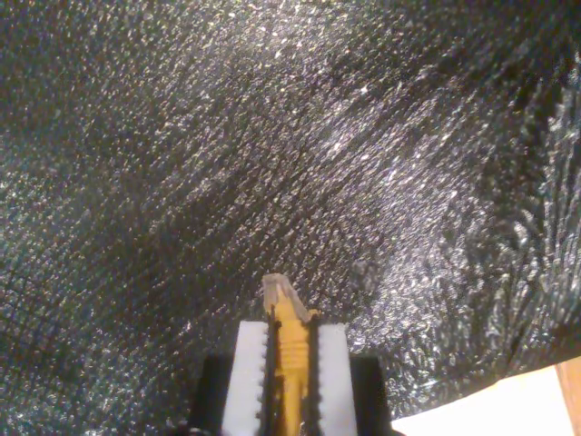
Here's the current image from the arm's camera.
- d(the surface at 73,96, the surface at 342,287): 18.8 centimeters
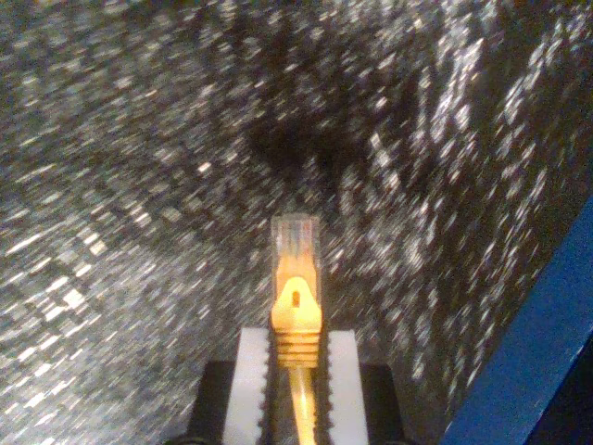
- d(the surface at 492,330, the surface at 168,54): 16.4 centimeters
